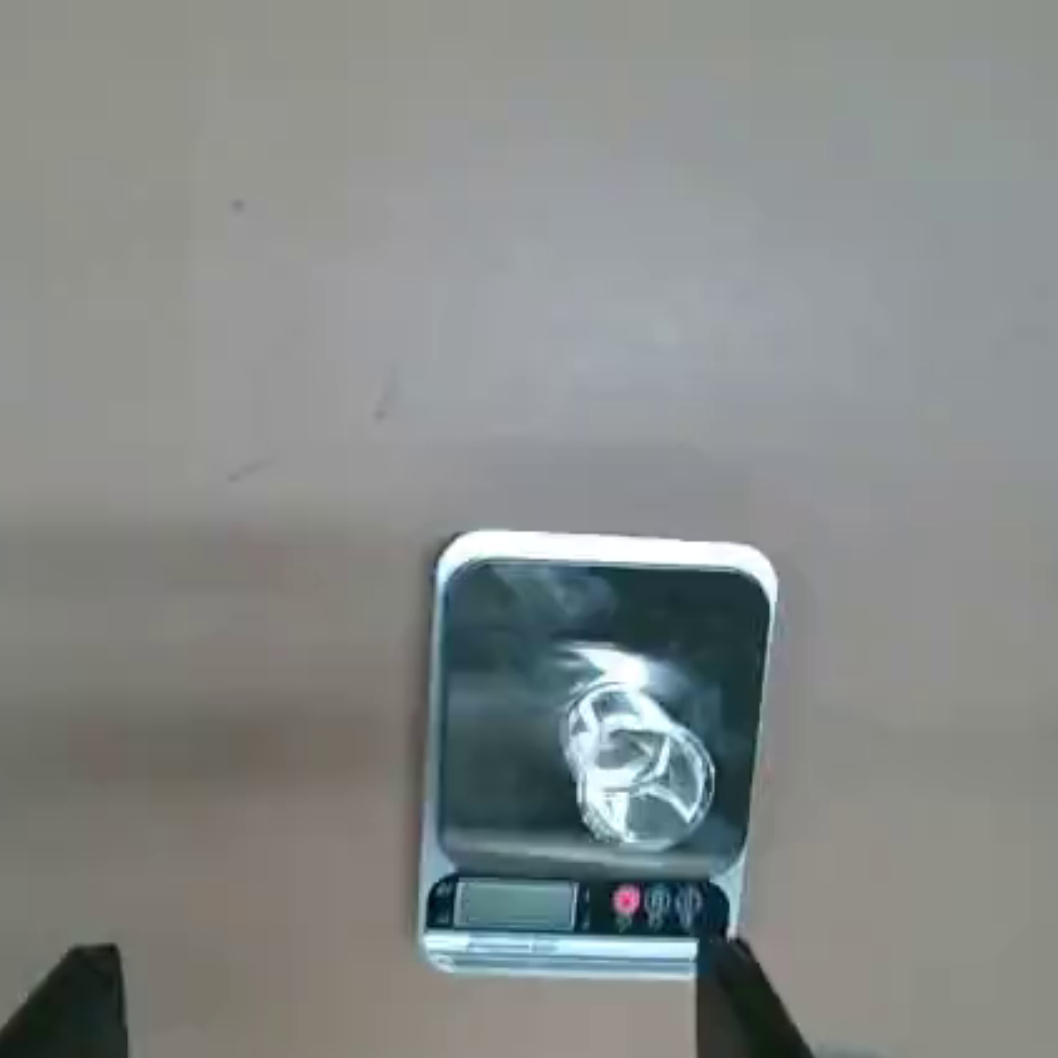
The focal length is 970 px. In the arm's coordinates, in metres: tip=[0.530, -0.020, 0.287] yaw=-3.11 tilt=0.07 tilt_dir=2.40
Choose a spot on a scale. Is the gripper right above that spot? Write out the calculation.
Scale: at (600, 663)
Going straight down, the gripper lands at: (421, 625)
Offset right in the image ≈ 0.074 m
Offset up in the image ≈ -0.011 m
Image right, in the arm's axes = (cos(yaw), sin(yaw)) = (cos(-3.11), sin(-3.11)) = (-1.000, -0.032)
Image up, in the arm's axes = (-sin(yaw), cos(yaw)) = (0.032, -1.000)
Move = offset right × image right + offset up × image up = 0.074 × (-1.000, -0.032) + (-0.011) × (0.032, -1.000) = (-0.074, 0.009) m
Goal = tip + move = (0.530, -0.020) + (-0.074, 0.009) = (0.456, -0.011) m
Length of the move = √((-0.074)² + 0.009²) = 0.075 m
Lined up (within 0.02 m)? 0.075 ≥ 0.02, so no
